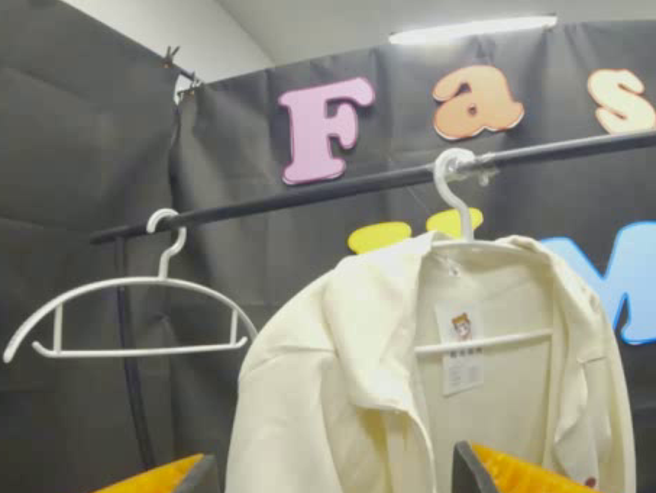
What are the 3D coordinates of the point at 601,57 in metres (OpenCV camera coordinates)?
(0.786, -0.606, 1.055)

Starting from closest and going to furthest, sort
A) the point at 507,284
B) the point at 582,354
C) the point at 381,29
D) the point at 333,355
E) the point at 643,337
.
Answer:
the point at 333,355, the point at 582,354, the point at 507,284, the point at 643,337, the point at 381,29

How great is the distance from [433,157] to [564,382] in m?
0.86

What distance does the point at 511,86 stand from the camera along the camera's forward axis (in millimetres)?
1115

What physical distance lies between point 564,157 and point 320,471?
1.231ft

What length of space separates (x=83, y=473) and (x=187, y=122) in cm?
116.2

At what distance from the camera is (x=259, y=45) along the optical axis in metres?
2.89

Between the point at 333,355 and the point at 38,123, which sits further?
the point at 38,123

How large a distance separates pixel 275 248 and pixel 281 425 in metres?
0.87

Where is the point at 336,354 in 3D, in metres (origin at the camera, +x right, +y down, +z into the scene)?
(0.006, 0.089, 0.326)

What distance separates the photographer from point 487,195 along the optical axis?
105.9 cm

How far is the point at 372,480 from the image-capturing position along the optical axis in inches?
13.26

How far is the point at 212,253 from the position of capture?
118.2cm

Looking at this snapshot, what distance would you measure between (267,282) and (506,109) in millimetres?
793

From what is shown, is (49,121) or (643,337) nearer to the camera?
(643,337)

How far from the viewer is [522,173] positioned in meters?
1.05

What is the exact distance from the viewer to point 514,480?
116 mm

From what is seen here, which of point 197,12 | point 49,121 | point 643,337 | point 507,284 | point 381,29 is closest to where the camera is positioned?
point 507,284

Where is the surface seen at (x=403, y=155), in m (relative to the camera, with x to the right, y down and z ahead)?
(0.194, -0.263, 1.158)

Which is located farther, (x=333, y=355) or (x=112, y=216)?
(x=112, y=216)

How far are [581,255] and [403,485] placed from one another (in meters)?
0.80

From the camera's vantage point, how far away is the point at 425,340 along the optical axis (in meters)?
0.39

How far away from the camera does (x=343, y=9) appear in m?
2.57
